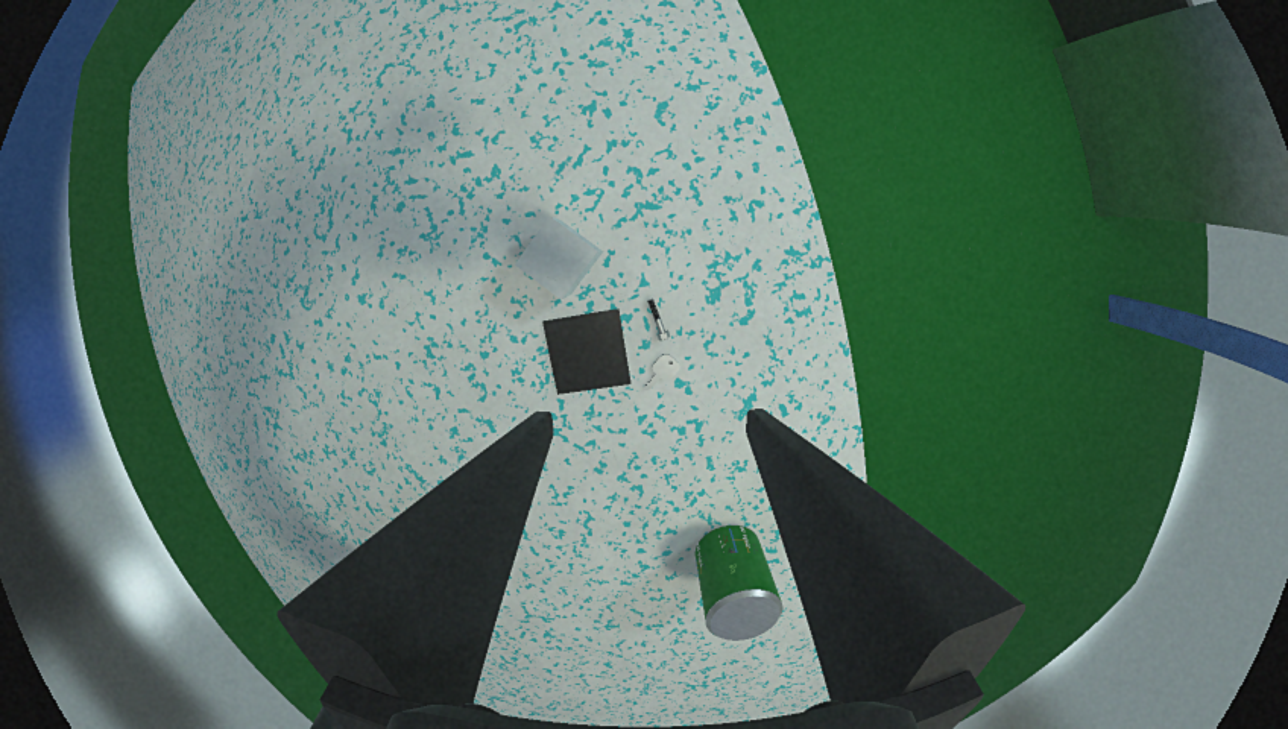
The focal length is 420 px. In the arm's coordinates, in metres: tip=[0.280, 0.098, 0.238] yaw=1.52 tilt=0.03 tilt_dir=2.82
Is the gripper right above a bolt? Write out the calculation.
Bolt: pixel (658, 321)
Going straight down, the gripper lands at: (646, 318)
Error right in the picture ≈ 0.010 m
Error up in the picture ≈ -0.001 m
Picture right, in the arm's axes = (cos(yaw), sin(yaw)) = (cos(1.52), sin(1.52)) = (0.051, 0.999)
Picture up, in the arm's axes = (-sin(yaw), cos(yaw)) = (-0.999, 0.051)
Move = error right × picture right + error up × picture up = 0.010 × (0.051, 0.999) + (-0.001) × (-0.999, 0.051) = (0.002, 0.010) m
Target = tip + move = (0.280, 0.098) + (0.002, 0.010) = (0.282, 0.108) m
Length of the move = √(0.002² + 0.010²) = 0.010 m
Lined up (within 0.02 m)? 0.010 < 0.02, so yes
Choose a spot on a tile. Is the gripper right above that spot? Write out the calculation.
Tile: pixel (587, 351)
Going straight down, the gripper lands at: (646, 318)
Error right in the picture ≈ -0.054 m
Error up in the picture ≈ -0.028 m
Picture right, in the arm's axes = (cos(yaw), sin(yaw)) = (cos(1.52), sin(1.52)) = (0.051, 0.999)
Picture up, in the arm's axes = (-sin(yaw), cos(yaw)) = (-0.999, 0.051)
Move = error right × picture right + error up × picture up = -0.054 × (0.051, 0.999) + (-0.028) × (-0.999, 0.051) = (0.025, -0.055) m
Target = tip + move = (0.280, 0.098) + (0.025, -0.055) = (0.305, 0.043) m
Length of the move = √(0.025² + (-0.055)²) = 0.060 m
Lined up (within 0.02 m)? 0.060 ≥ 0.02, so no
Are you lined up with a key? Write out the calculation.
Key: pixel (662, 369)
Going straight down, the gripper lands at: (646, 318)
Error right in the picture ≈ 0.014 m
Error up in the picture ≈ -0.046 m
Picture right, in the arm's axes = (cos(yaw), sin(yaw)) = (cos(1.52), sin(1.52)) = (0.051, 0.999)
Picture up, in the arm's axes = (-sin(yaw), cos(yaw)) = (-0.999, 0.051)
Move = error right × picture right + error up × picture up = 0.014 × (0.051, 0.999) + (-0.046) × (-0.999, 0.051) = (0.047, 0.012) m
Target = tip + move = (0.280, 0.098) + (0.047, 0.012) = (0.327, 0.110) m
Length of the move = √(0.047² + 0.012²) = 0.049 m
Lined up (within 0.02 m)? 0.049 ≥ 0.02, so no
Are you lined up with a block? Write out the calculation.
Block: pixel (558, 257)
Going straight down, the gripper lands at: (646, 318)
Error right in the picture ≈ -0.067 m
Error up in the picture ≈ 0.057 m
Picture right, in the arm's axes = (cos(yaw), sin(yaw)) = (cos(1.52), sin(1.52)) = (0.051, 0.999)
Picture up, in the arm's axes = (-sin(yaw), cos(yaw)) = (-0.999, 0.051)
Move = error right × picture right + error up × picture up = -0.067 × (0.051, 0.999) + 0.057 × (-0.999, 0.051) = (-0.060, -0.064) m
Target = tip + move = (0.280, 0.098) + (-0.060, -0.064) = (0.220, 0.034) m
Length of the move = √((-0.060)² + (-0.064)²) = 0.088 m
Lined up (within 0.02 m)? 0.088 ≥ 0.02, so no
